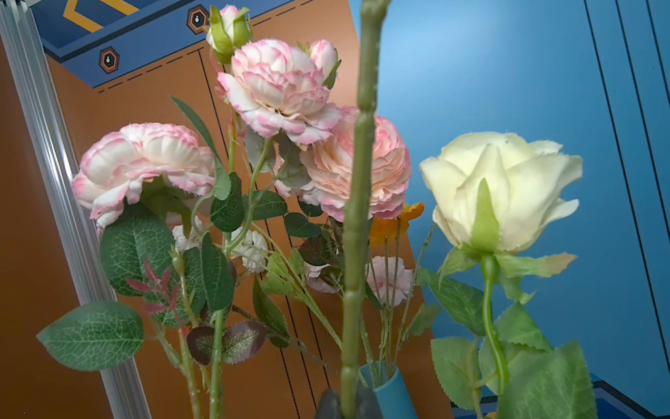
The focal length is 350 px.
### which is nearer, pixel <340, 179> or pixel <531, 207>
pixel <531, 207>

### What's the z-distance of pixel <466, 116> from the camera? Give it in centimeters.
53.8

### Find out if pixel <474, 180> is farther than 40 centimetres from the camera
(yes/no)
no

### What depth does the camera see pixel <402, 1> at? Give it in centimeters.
54.1

